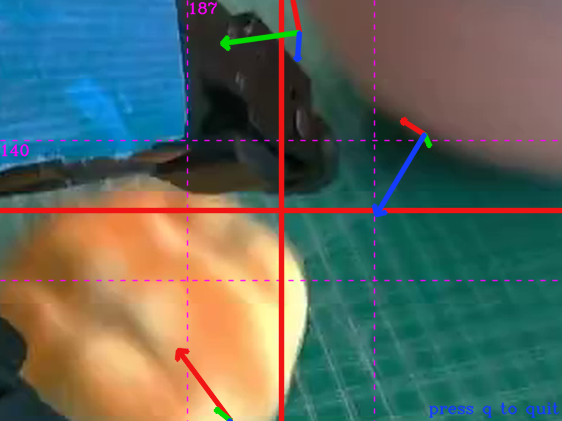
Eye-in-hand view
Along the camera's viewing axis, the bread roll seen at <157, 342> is 130 millimetres out.
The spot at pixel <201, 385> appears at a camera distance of 129 millimetres.
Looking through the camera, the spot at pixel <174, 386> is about 127 millimetres away.
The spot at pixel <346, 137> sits 235 millimetres from the camera.
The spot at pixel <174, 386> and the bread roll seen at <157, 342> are 9 millimetres apart.
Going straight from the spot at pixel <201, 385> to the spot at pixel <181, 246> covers 30 millimetres.
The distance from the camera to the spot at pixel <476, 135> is 188 millimetres.
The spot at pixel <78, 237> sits 140 millimetres from the camera.
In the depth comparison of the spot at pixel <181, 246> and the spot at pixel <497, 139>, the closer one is the spot at pixel <181, 246>.
